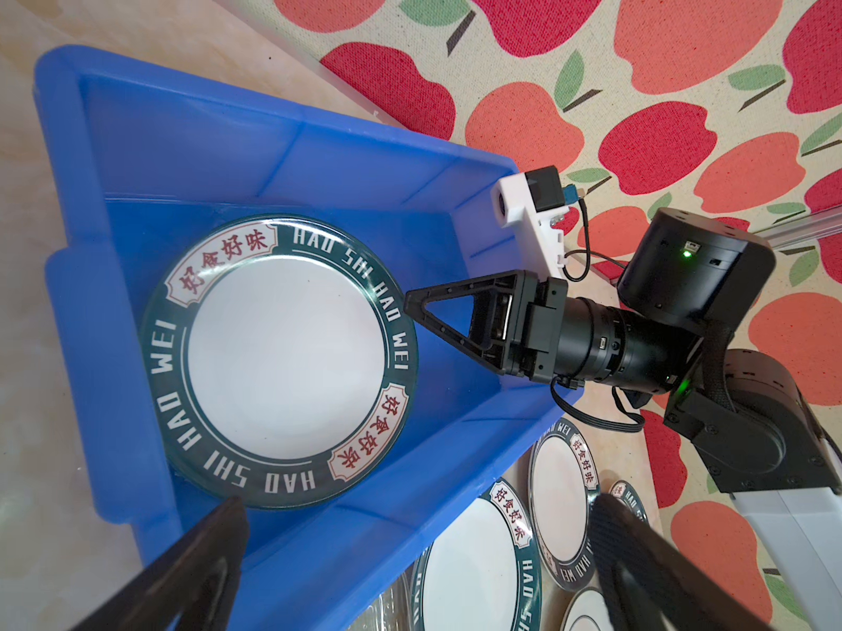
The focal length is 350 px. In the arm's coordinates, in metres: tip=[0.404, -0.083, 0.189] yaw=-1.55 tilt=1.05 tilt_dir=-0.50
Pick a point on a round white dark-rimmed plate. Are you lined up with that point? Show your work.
Round white dark-rimmed plate: at (278, 343)
Where the gripper would land if it went straight down: (240, 488)
Offset right in the image ≈ 0.013 m
Offset up in the image ≈ 0.085 m
Image right, in the arm's axes = (cos(yaw), sin(yaw)) = (cos(-1.55), sin(-1.55)) = (0.021, -1.000)
Image up, in the arm's axes = (-sin(yaw), cos(yaw)) = (1.000, 0.021)
Move = offset right × image right + offset up × image up = 0.013 × (0.021, -1.000) + 0.085 × (1.000, 0.021) = (0.085, -0.011) m
New position = tip + move = (0.404, -0.083) + (0.085, -0.011) = (0.489, -0.094) m
Distance to move = √(0.085² + (-0.011)²) = 0.086 m
Lined up (within 0.02 m)? 0.086 ≥ 0.02, so no
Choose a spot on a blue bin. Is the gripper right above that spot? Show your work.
Blue bin: at (177, 152)
Where the gripper would land if it went straight down: (240, 488)
Offset right in the image ≈ -0.071 m
Offset up in the image ≈ 0.159 m
Image right, in the arm's axes = (cos(yaw), sin(yaw)) = (cos(-1.55), sin(-1.55)) = (0.021, -1.000)
Image up, in the arm's axes = (-sin(yaw), cos(yaw)) = (1.000, 0.021)
Move = offset right × image right + offset up × image up = -0.071 × (0.021, -1.000) + 0.159 × (1.000, 0.021) = (0.158, 0.074) m
New position = tip + move = (0.404, -0.083) + (0.158, 0.074) = (0.562, -0.009) m
Distance to move = √(0.158² + 0.074²) = 0.174 m
Lined up (within 0.02 m)? 0.174 ≥ 0.02, so no
